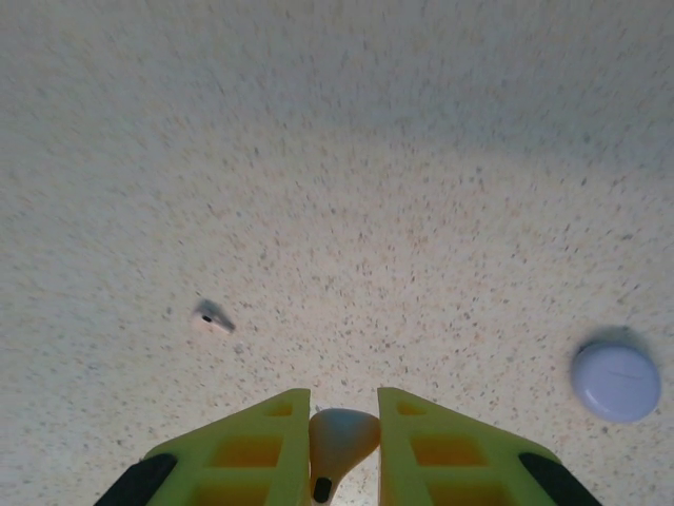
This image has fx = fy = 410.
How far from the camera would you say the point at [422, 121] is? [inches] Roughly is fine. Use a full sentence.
The image puts the point at [422, 121] at a depth of 12 inches.

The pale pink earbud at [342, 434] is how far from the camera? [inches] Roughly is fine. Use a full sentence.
The pale pink earbud at [342, 434] has a depth from the camera of 3 inches.

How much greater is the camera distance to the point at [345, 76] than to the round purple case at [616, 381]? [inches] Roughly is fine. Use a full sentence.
With the round purple case at [616, 381] set to zero depth, the point at [345, 76] sits at 3 inches.

